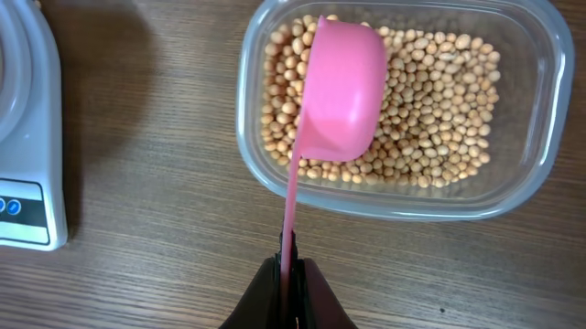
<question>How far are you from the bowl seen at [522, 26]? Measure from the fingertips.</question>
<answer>approx 16.1 cm</answer>
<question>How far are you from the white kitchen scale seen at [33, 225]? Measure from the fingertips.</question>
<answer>approx 25.5 cm</answer>
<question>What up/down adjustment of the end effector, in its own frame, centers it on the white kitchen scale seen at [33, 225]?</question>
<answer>7.4 cm down</answer>
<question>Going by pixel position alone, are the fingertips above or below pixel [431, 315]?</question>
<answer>above</answer>
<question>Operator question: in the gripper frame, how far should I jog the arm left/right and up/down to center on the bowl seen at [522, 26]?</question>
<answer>11.4 cm right and 7.3 cm up</answer>
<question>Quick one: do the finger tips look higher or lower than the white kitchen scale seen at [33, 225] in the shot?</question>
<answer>lower</answer>
